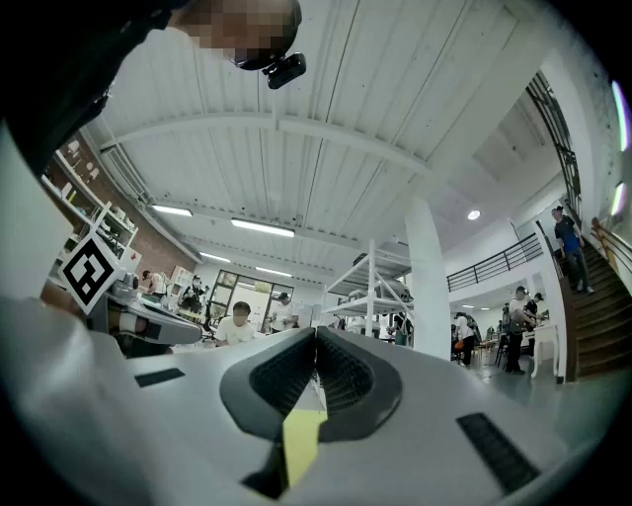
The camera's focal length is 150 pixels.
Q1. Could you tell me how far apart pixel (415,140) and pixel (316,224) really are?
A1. 6.6 feet.

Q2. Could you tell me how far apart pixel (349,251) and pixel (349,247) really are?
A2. 1.8 feet.

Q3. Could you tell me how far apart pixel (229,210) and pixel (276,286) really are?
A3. 10.0 feet.

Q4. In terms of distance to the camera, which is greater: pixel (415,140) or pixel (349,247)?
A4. Pixel (349,247).

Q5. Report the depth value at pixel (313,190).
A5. 6.7 feet.

